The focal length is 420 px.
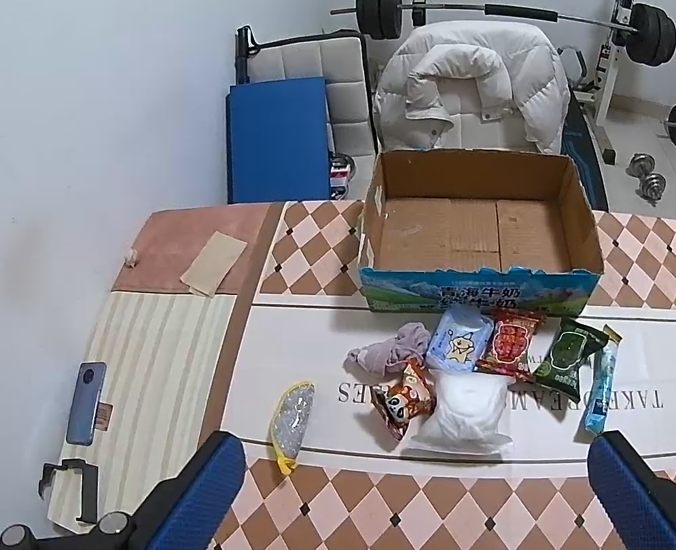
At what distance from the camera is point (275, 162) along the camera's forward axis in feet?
3.691

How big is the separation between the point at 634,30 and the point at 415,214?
5.205ft

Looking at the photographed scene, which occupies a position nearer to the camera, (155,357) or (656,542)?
(656,542)

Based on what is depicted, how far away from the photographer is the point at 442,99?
3.574 feet

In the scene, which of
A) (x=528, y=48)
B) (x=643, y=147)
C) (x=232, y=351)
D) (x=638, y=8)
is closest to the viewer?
(x=232, y=351)

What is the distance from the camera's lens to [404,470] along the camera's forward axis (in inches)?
18.25

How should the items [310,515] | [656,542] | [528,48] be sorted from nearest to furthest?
1. [656,542]
2. [310,515]
3. [528,48]

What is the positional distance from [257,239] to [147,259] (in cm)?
24.4

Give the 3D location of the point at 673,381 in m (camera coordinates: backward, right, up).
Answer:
(-0.435, 0.467, -0.145)

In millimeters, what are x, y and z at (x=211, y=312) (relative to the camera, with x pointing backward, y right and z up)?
(-666, -210, -58)

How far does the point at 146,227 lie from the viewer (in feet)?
2.738

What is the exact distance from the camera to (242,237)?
29.56 inches

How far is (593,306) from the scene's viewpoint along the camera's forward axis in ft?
1.757

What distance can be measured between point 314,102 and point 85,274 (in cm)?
74.3

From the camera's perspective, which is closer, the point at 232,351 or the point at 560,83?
the point at 232,351

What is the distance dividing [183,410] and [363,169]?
0.900m

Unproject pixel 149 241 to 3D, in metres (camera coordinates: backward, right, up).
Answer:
(-0.805, -0.393, 0.074)

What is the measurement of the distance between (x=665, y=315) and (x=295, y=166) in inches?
37.38

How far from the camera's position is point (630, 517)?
6.9cm

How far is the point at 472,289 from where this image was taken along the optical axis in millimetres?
518

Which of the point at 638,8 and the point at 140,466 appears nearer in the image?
the point at 140,466

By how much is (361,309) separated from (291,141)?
26.68 inches

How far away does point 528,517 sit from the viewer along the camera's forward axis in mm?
392
